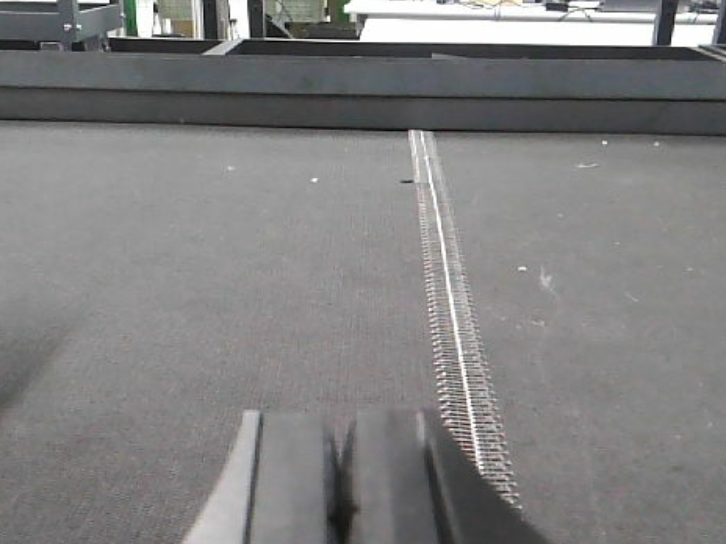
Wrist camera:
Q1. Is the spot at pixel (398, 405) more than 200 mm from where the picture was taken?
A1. Yes.

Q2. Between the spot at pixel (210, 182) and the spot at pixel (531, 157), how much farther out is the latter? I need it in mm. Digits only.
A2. 113

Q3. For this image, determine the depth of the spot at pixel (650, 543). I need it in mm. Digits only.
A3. 320

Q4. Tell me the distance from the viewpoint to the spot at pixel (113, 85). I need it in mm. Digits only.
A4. 963

